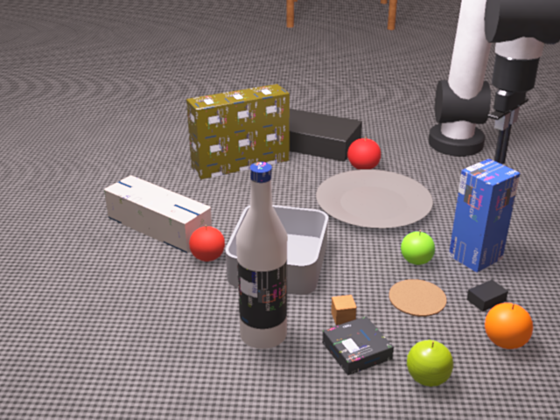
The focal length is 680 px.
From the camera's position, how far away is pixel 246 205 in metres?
1.45

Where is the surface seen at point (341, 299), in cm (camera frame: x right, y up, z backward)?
(10.2, -14.8, -112.5)

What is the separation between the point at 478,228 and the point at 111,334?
2.141 ft

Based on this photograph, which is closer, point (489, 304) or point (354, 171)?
point (489, 304)

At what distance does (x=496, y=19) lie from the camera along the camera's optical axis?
1.13 metres

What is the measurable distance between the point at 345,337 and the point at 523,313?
0.910 ft

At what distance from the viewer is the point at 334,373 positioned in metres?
1.03

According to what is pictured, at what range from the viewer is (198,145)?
1.50 metres

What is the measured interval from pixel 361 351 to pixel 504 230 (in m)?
0.40

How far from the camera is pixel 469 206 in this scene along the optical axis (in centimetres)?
120.8

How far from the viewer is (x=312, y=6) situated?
283.3 centimetres

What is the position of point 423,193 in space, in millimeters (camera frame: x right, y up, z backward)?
(309, 35, -1461)

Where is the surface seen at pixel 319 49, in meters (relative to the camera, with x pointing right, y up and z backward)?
(0.137, 0.552, -2.351)

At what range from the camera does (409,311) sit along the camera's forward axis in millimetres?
1146

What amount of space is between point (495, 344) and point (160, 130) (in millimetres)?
1047

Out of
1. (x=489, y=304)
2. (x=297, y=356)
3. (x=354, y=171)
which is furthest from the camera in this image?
(x=354, y=171)

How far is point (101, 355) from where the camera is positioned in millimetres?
1062

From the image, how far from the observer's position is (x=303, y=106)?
1.92m

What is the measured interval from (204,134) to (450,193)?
0.55m

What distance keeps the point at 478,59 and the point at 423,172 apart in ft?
0.93

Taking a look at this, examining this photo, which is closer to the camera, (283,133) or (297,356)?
(297,356)

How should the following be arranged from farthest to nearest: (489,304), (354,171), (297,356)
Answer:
(354,171) → (489,304) → (297,356)
